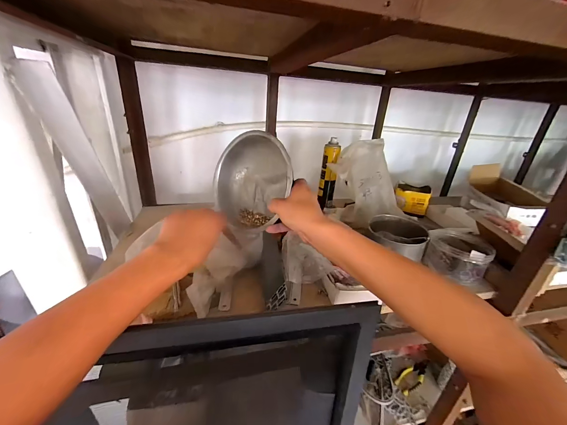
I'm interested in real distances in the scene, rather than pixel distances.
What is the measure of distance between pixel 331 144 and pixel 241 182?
0.36 meters

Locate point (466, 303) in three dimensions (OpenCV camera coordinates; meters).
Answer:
(0.174, 0.086, 0.230)

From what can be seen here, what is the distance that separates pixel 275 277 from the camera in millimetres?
435

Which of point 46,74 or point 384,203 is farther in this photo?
point 384,203

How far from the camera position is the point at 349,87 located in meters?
0.96

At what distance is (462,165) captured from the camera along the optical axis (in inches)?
56.63

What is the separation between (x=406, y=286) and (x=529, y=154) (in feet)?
4.35

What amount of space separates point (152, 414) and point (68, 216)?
52.9 centimetres

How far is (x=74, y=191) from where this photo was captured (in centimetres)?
70.8

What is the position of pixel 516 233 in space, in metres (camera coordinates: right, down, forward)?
(0.620, 0.056, 0.644)

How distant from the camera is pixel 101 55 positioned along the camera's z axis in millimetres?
643

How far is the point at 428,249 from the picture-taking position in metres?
0.57

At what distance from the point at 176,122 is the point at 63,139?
0.44m

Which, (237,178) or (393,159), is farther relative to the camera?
(393,159)

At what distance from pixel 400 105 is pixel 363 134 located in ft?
1.19

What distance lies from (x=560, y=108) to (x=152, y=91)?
1635mm

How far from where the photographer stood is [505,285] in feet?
1.63

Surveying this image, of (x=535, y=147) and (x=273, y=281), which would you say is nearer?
(x=273, y=281)

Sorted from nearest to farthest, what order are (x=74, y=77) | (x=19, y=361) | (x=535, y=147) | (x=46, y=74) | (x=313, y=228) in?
(x=19, y=361), (x=313, y=228), (x=46, y=74), (x=74, y=77), (x=535, y=147)

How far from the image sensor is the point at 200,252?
31.7 centimetres

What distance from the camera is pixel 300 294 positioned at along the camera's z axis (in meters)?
0.45

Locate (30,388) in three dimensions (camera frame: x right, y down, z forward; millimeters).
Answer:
(-176, 122, 168)

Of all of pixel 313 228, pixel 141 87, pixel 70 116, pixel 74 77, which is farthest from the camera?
pixel 141 87
